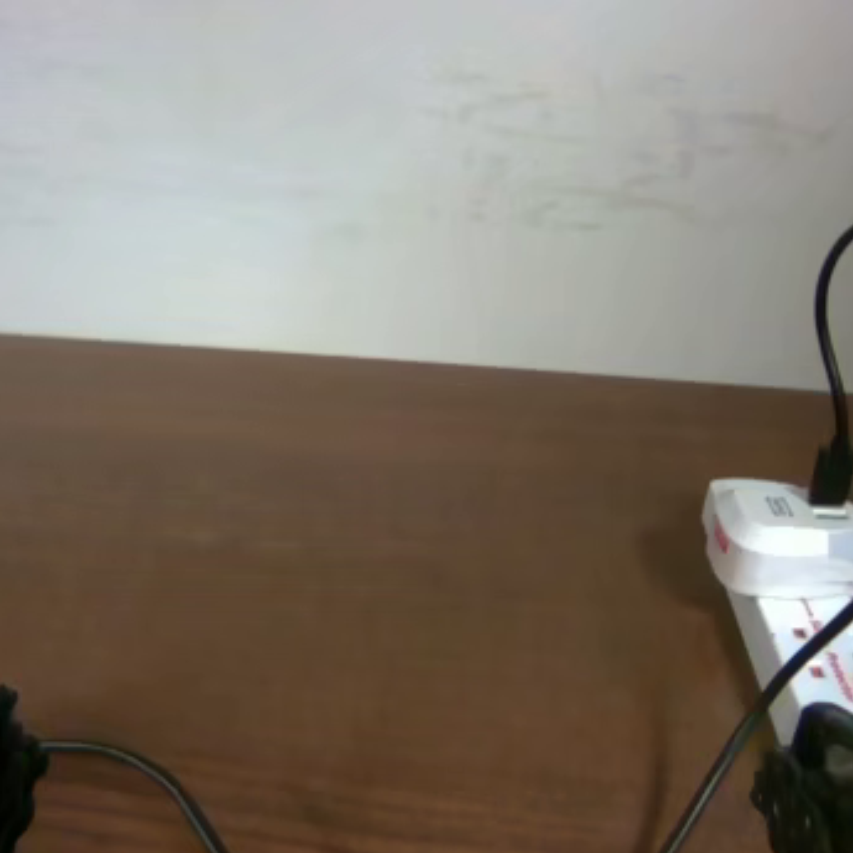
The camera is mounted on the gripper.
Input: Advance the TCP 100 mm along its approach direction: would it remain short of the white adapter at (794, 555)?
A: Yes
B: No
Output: A
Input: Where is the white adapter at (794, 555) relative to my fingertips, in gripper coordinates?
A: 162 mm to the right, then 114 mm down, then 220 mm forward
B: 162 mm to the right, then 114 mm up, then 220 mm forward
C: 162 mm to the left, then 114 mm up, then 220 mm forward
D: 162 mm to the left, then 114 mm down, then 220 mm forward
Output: A
